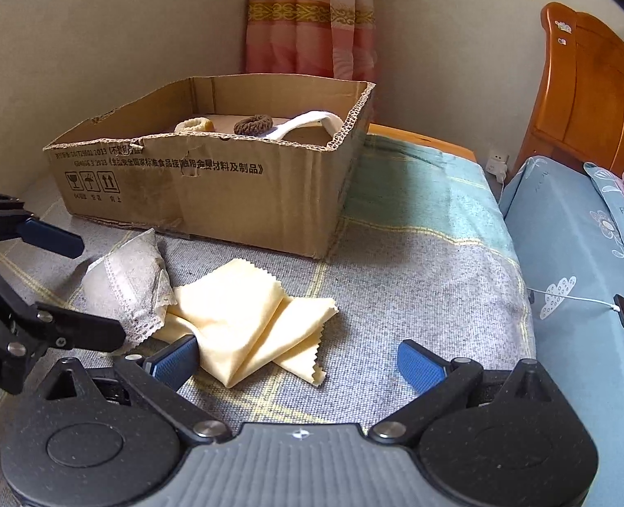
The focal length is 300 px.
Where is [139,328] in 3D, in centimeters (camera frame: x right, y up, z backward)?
(-8.9, -3.8, -13.7)

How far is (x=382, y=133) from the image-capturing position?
38.8 centimetres

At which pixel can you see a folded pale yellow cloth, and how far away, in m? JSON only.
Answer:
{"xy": [249, 316], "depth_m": 0.146}

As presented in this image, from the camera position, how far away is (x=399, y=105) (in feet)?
3.448

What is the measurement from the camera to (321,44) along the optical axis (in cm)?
67.2

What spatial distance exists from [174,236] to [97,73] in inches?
15.66

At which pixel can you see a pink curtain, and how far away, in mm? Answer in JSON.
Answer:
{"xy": [310, 34], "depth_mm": 649}

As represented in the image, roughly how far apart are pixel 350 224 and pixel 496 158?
115.6 cm

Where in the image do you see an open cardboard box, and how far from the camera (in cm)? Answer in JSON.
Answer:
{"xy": [212, 185], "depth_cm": 17.2}

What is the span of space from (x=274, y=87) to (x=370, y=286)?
30.1 cm

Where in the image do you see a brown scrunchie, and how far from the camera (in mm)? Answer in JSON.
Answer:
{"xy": [253, 125], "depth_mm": 301}

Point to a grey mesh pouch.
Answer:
(126, 287)

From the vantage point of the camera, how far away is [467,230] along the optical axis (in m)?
0.229

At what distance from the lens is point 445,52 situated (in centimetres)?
86.4

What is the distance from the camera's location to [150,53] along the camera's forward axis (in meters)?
0.431

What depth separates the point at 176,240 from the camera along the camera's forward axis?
0.684 ft

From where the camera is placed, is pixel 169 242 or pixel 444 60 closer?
pixel 169 242

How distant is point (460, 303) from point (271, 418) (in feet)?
0.428

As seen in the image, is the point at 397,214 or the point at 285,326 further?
the point at 397,214

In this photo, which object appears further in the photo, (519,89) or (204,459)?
(519,89)

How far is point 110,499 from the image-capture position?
28 millimetres

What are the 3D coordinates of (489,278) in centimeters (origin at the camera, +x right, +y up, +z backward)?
(12.6, -1.6, -19.0)

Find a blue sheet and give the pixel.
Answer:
[577,242]
